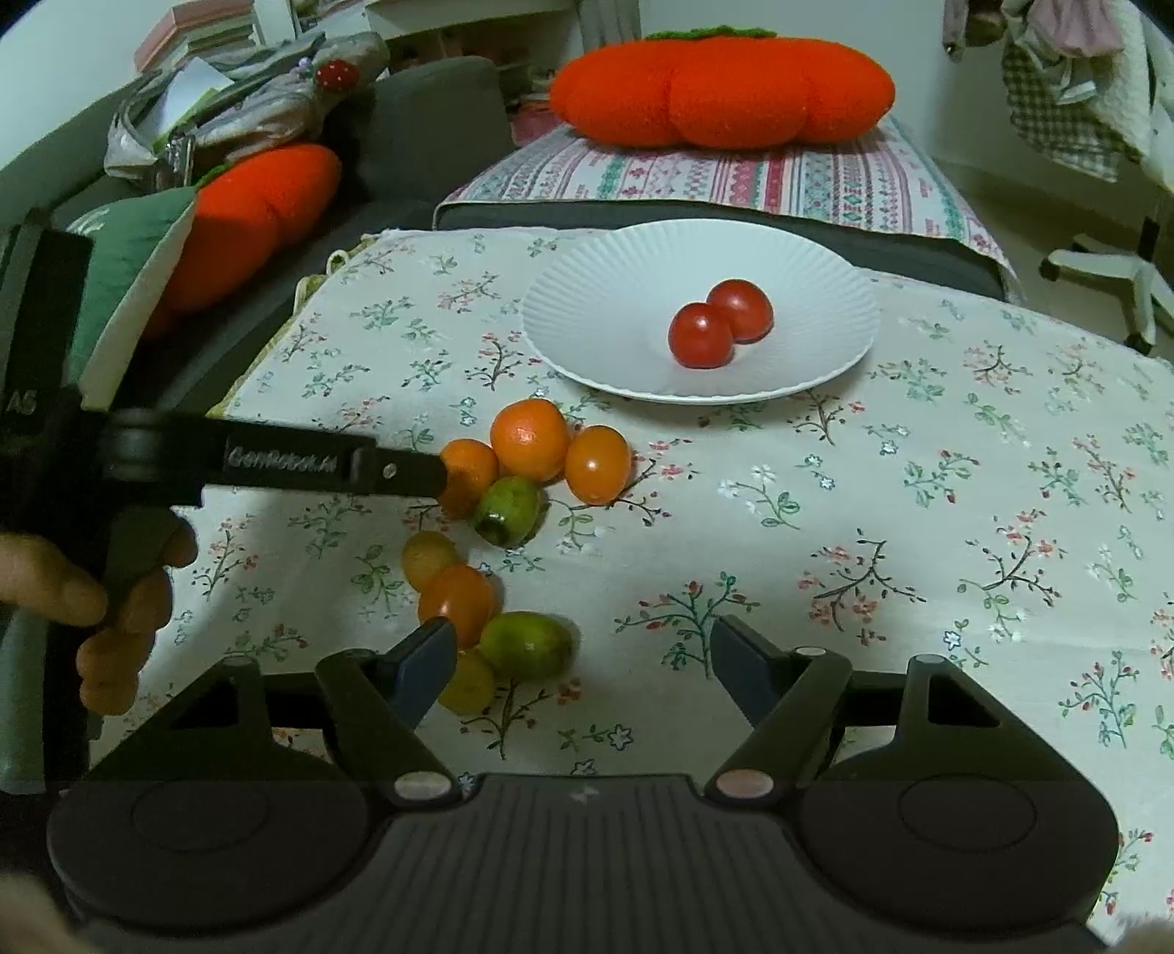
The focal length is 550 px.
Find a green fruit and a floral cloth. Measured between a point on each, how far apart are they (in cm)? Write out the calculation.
Green fruit: at (508, 511), depth: about 24.2 cm
Floral cloth: at (954, 514), depth: about 22.3 cm
Difference in the image plane: about 21.5 cm
Depth difference = 24.2 - 22.3 = 1.9 cm
Total distance = sqrt(difference in the image plane^2 + depth difference^2) = sqrt(21.5^2 + 1.9^2) = 21.6 cm
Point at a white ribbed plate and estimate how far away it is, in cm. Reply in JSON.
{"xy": [588, 294], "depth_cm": 33.9}
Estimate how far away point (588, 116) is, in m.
0.425
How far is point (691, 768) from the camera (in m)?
0.174
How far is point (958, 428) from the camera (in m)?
0.257
